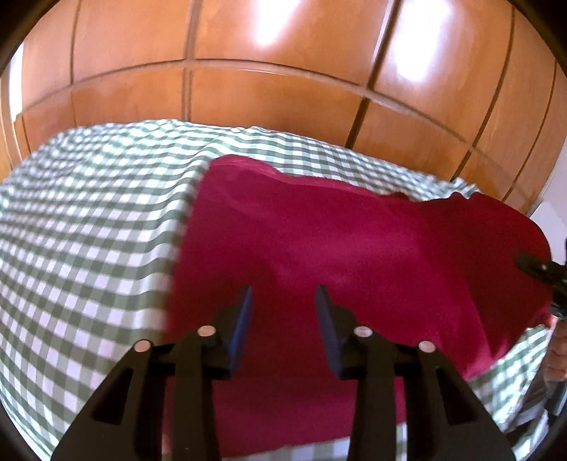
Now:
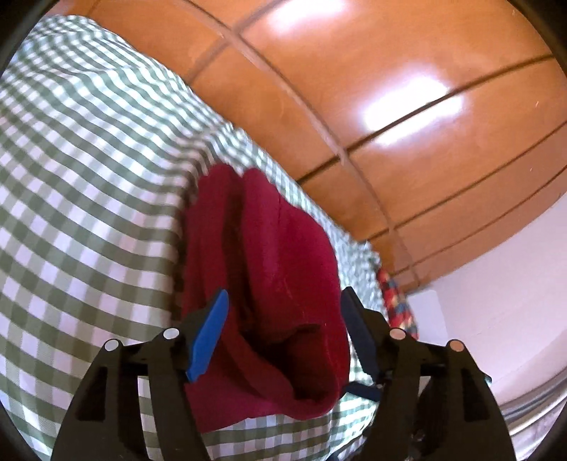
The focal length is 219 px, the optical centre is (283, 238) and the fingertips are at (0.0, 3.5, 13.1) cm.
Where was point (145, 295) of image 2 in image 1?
[144, 312]
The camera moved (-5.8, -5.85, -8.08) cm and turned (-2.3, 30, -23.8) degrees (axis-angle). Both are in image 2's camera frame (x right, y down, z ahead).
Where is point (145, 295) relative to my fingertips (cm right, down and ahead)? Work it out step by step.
Same point in image 1: (144, 312)
Lens distortion: too large to triangulate
Depth by eye ≈ 14.7 cm
Right of the camera ≈ -11.1 cm
Down from the camera ≈ 4.6 cm
Offset = (right, down, depth) - fingertips = (-11.1, 4.6, 14.7) - (0.0, 3.5, 13.1) = (-11.1, 1.1, 1.6) cm
Between the fingers? no
